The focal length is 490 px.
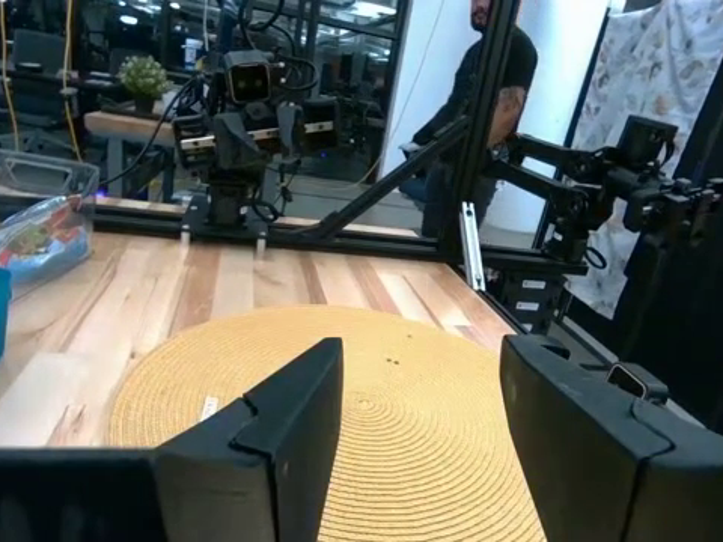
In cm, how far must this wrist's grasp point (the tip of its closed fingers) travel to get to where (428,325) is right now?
46.9

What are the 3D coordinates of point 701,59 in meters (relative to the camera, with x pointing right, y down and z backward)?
(1.470, -0.917, -2.038)

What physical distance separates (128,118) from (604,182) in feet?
5.816

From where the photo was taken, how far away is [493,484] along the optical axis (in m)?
0.340

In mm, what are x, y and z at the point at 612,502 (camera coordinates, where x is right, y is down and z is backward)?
(34, 31, -63)

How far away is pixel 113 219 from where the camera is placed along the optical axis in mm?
711

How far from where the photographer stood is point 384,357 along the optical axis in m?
0.486

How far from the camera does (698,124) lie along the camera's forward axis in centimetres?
203.6

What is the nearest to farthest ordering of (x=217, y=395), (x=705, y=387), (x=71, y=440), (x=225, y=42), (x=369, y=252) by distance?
1. (x=71, y=440)
2. (x=217, y=395)
3. (x=225, y=42)
4. (x=369, y=252)
5. (x=705, y=387)

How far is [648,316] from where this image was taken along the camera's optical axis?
89.11 inches

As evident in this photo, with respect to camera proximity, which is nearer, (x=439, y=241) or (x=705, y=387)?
(x=439, y=241)

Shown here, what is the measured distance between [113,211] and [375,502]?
61.8cm

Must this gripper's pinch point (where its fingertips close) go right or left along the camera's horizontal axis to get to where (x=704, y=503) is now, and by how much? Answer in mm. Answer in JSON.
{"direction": "right", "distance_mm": 20}

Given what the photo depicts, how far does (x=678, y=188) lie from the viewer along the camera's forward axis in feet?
2.418

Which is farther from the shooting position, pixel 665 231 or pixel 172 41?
pixel 172 41

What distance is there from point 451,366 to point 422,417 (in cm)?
10.1

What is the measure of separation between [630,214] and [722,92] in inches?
67.38

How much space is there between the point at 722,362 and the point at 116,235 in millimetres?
2185

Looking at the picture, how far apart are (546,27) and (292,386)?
12.359 ft

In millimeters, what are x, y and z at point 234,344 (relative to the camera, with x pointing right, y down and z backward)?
(-120, 69, -464)

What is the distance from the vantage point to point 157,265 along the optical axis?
618mm

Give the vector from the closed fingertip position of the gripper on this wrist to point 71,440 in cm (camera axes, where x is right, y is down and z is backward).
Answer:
(-20.5, 9.1, -21.5)

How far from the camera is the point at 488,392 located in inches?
17.86

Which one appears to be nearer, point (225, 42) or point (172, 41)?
point (225, 42)

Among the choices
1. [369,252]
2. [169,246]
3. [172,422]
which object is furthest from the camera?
[369,252]

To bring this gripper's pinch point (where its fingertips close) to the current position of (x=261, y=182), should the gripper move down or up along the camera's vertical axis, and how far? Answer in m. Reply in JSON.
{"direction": "up", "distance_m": 0.150}

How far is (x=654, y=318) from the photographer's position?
7.328ft
